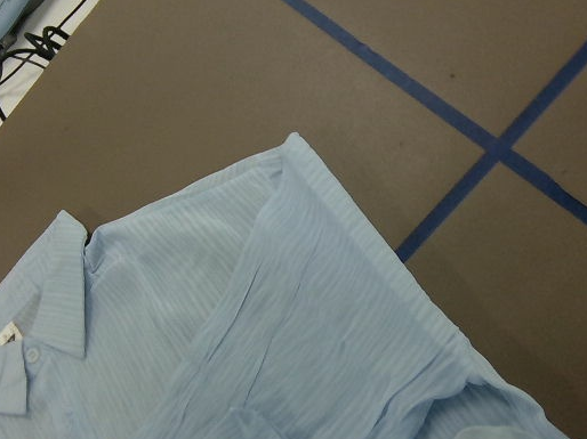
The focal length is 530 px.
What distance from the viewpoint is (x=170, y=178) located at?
0.429 m

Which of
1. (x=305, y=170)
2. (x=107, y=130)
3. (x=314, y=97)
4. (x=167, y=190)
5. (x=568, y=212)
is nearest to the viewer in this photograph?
(x=568, y=212)

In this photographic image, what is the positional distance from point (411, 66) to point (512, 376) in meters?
0.211

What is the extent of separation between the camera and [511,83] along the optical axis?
326 mm

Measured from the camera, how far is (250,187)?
0.381m

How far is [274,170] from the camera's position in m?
0.370

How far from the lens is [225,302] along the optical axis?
0.371 metres

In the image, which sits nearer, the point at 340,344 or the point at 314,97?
the point at 340,344

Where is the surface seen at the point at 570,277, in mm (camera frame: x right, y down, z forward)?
(152, 32, 282)

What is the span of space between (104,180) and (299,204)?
200mm

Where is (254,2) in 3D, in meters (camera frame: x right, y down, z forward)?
(-0.032, -0.178, 0.441)

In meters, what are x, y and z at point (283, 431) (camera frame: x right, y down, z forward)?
(-0.006, 0.134, 0.329)

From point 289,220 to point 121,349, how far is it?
0.550 feet

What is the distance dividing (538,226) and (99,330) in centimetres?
32.6

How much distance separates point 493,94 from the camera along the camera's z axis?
330 mm

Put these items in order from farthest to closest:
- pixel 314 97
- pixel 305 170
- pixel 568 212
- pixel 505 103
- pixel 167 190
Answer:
pixel 167 190
pixel 314 97
pixel 305 170
pixel 505 103
pixel 568 212

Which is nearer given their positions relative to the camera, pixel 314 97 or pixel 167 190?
pixel 314 97

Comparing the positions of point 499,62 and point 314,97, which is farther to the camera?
point 314,97

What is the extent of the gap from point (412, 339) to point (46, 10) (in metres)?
0.704

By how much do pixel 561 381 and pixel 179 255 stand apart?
0.268 m

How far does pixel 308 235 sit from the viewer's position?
343mm

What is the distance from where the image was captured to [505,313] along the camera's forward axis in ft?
0.959

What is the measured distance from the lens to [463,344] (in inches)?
11.50
